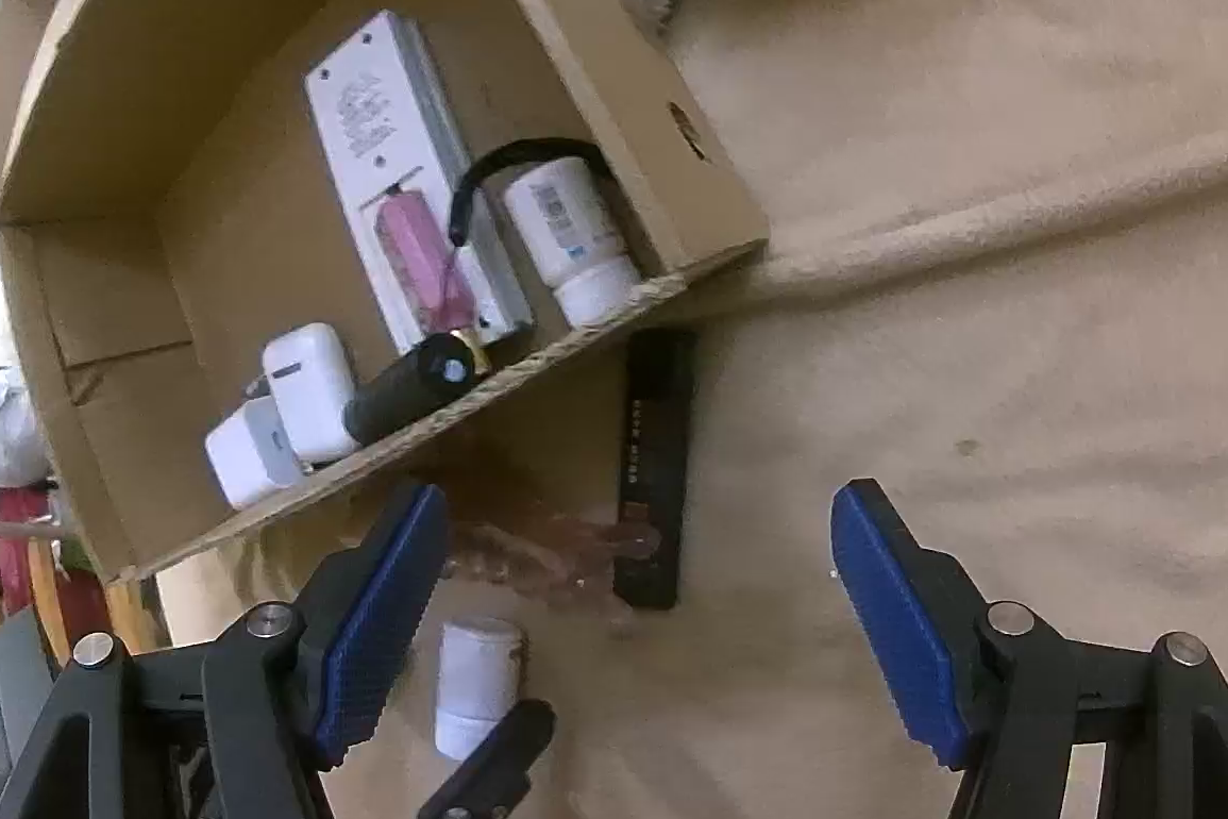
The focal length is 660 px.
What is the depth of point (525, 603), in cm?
19.3
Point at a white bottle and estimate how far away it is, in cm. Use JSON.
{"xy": [570, 233], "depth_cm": 17.7}
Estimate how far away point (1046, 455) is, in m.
0.132
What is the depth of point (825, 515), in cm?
15.6
